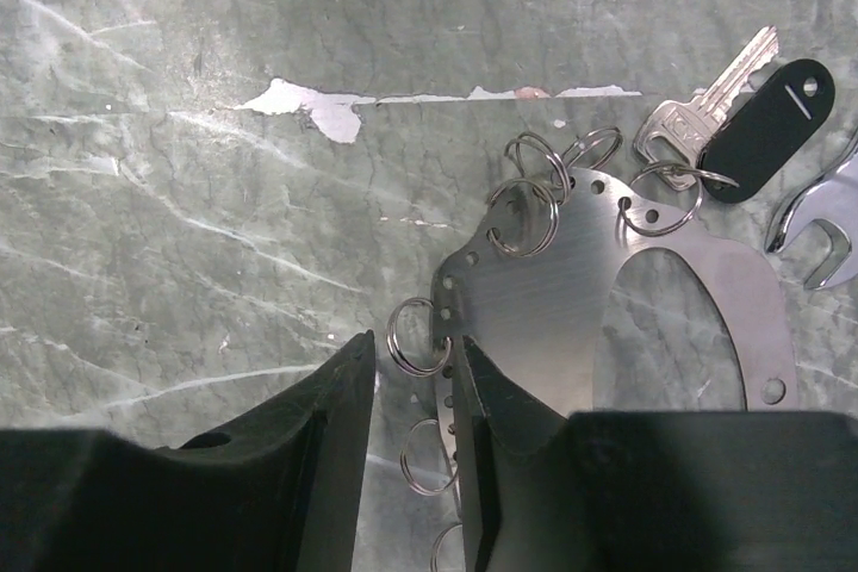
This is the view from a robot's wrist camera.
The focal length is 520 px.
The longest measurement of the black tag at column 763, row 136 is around 4.9 centimetres.
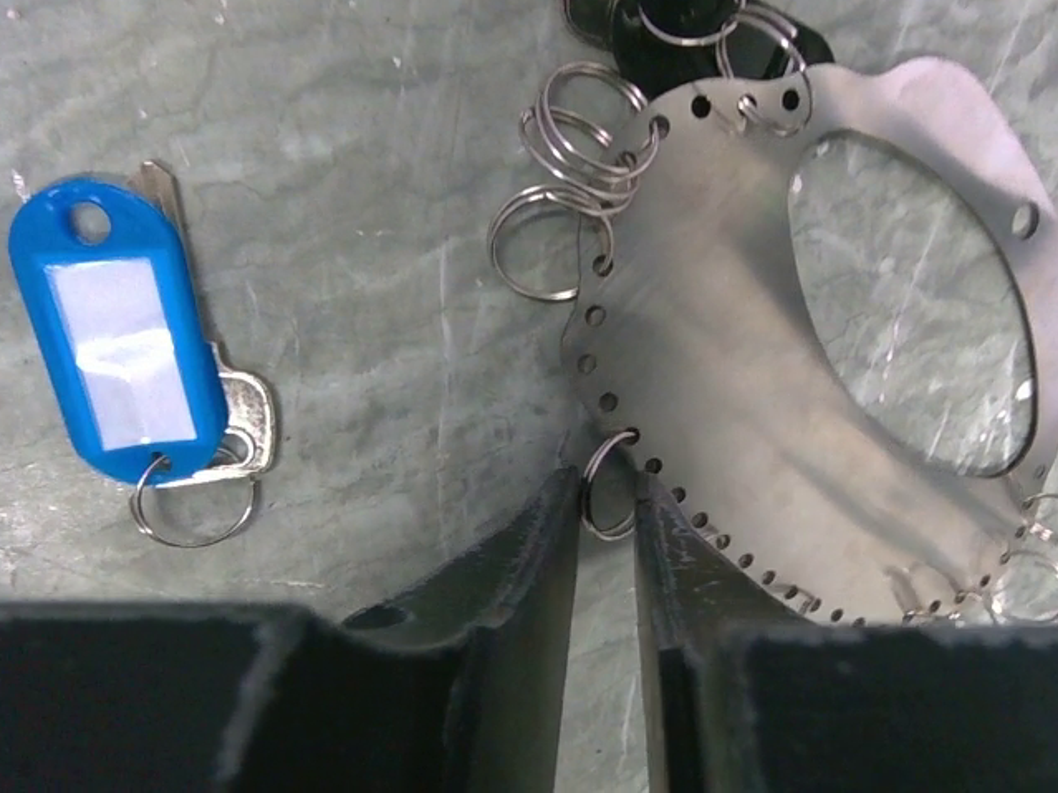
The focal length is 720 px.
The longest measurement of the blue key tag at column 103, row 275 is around 4.9 centimetres.
